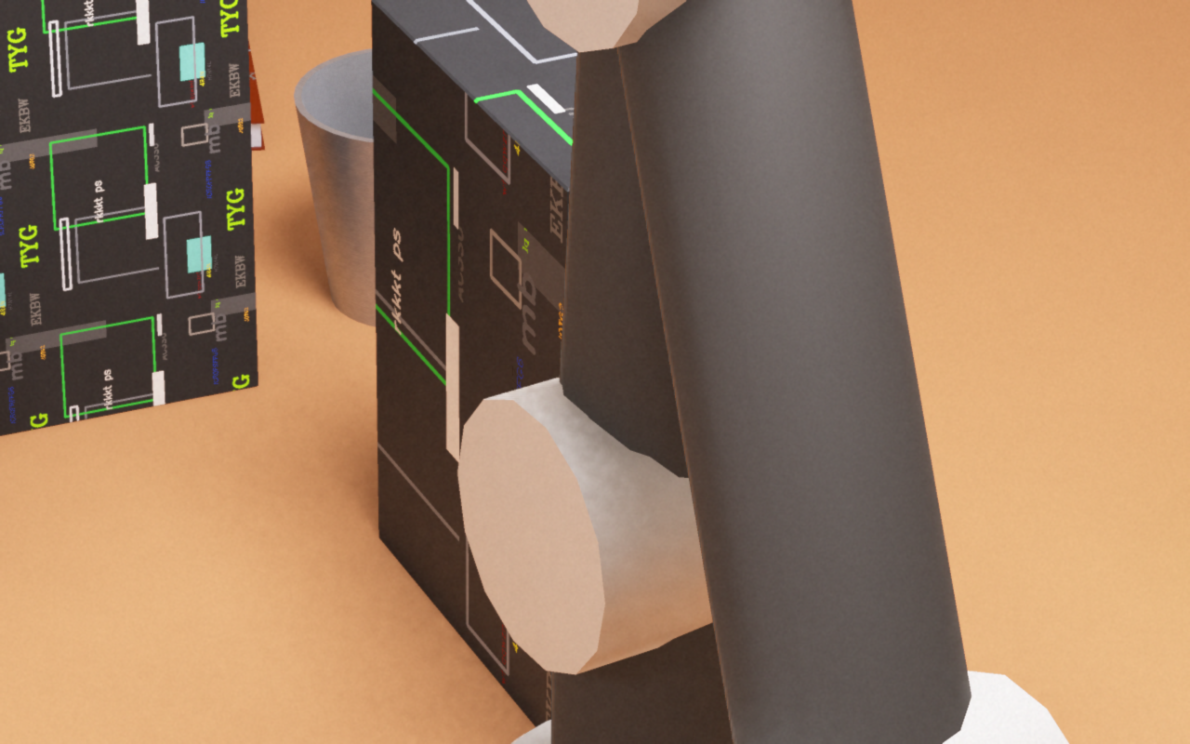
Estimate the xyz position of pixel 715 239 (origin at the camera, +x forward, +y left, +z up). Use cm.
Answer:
(124.5, -3.4, 3.7)

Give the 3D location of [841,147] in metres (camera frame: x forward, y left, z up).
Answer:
(1.252, -0.069, 0.063)

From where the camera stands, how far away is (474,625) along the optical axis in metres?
1.590

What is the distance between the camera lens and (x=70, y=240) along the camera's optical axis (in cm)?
169.6

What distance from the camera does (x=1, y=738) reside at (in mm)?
1548

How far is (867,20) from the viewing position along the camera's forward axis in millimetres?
2060

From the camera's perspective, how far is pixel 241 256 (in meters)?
1.729

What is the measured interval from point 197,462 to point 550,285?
0.964 ft

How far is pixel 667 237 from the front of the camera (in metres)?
1.258

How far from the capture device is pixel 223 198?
1713 mm

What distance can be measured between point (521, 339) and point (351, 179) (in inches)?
11.26

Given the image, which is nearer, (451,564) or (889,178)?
(451,564)

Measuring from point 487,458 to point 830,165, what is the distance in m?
0.198

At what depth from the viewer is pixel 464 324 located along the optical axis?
1537 millimetres

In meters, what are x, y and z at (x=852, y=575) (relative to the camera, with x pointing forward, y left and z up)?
(1.233, -0.071, -0.056)

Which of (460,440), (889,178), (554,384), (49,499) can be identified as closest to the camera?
(554,384)

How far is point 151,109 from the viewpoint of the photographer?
1683 millimetres

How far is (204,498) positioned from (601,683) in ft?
1.057

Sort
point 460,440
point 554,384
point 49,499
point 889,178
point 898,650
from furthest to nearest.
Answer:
point 889,178, point 49,499, point 460,440, point 554,384, point 898,650

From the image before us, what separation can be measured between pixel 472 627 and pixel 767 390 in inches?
14.79

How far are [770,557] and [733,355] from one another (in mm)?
57

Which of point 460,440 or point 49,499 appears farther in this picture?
point 49,499

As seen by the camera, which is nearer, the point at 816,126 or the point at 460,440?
the point at 816,126
